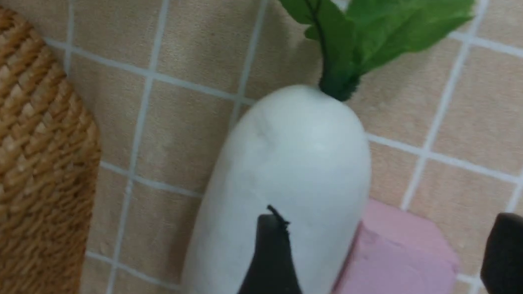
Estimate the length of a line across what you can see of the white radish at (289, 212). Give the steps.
Actual size ≈ 5.2 cm
Edge pixels: (208, 183), (353, 236)
Apparent size = √((353 - 208)² + (236 - 183)²) = 154 px
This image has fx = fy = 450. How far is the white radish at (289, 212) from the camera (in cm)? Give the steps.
Distance = focal length × actual size / apparent size = 450 × 5.2 / 154 = 15.2 cm
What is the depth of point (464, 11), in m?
0.155
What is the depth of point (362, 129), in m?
0.152
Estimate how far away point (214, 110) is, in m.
0.191
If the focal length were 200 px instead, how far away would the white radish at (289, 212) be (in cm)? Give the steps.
Distance = focal length × actual size / apparent size = 200 × 5.2 / 154 = 6.8 cm
